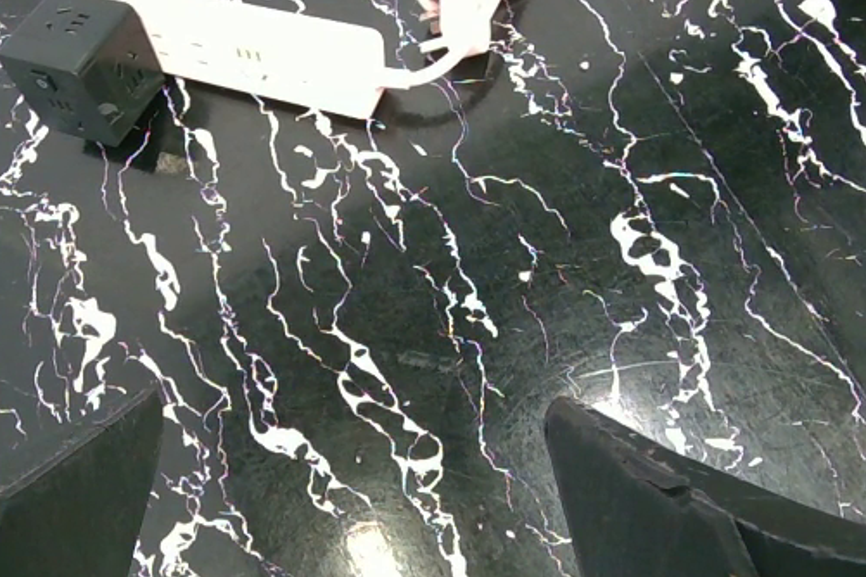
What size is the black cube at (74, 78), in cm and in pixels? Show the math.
Real size ≈ 8.6 cm
Opposite edges: (38, 115), (138, 15)
Apparent size = √((138 − 38)² + (115 − 15)²) = 141 px
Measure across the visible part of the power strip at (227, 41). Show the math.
Real size ≈ 4.9 cm
Opposite edges: (219, 85), (236, 2)
Apparent size = √((236 − 219)² + (85 − 2)²) = 85 px
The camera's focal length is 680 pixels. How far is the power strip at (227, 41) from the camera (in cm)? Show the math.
Depth = focal length × real size / apparent size = 680 × 4.9 / 85 = 39.2 cm
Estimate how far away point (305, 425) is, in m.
0.368
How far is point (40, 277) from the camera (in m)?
0.422
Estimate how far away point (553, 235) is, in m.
0.360
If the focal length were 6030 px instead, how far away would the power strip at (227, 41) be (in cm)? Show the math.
Depth = focal length × real size / apparent size = 6030 × 4.9 / 85 = 347.6 cm
